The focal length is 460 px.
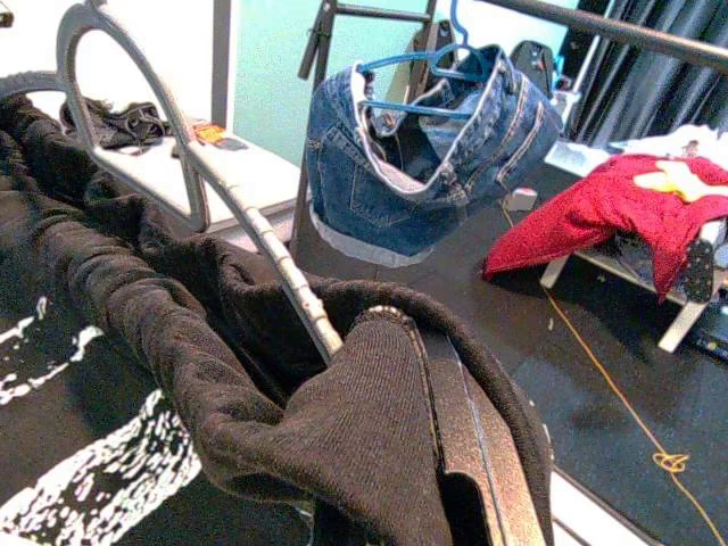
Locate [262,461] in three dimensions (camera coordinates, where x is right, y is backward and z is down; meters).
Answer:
(-0.014, -0.065, 0.027)

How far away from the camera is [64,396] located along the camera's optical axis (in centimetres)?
22.1

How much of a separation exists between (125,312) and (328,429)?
144mm

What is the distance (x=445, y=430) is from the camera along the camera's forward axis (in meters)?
0.069

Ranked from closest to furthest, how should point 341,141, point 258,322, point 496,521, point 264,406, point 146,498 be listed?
point 496,521 → point 264,406 → point 258,322 → point 146,498 → point 341,141

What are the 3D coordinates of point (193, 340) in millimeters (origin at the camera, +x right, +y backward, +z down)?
(-45, -125, 20)

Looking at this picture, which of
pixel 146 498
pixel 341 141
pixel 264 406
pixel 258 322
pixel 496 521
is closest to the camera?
pixel 496 521

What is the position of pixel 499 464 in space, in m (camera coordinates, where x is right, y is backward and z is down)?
(0.019, -0.065, 0.028)

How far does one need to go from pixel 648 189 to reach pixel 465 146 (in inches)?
49.33

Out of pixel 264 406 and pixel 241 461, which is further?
pixel 264 406

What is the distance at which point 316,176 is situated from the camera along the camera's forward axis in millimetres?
641

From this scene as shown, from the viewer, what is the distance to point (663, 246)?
1342 millimetres

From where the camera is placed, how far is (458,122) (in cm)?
59.1

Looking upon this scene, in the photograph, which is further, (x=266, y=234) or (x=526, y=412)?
(x=266, y=234)

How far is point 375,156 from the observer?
577 millimetres

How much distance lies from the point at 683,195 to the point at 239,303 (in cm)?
170.9

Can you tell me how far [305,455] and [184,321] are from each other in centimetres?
8.1

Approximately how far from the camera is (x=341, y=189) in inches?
24.44

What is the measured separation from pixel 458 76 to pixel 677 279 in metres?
1.159

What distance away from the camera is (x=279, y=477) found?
2.51 inches

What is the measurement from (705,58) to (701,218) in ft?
3.601

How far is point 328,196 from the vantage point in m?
0.641

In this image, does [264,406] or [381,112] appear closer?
[264,406]
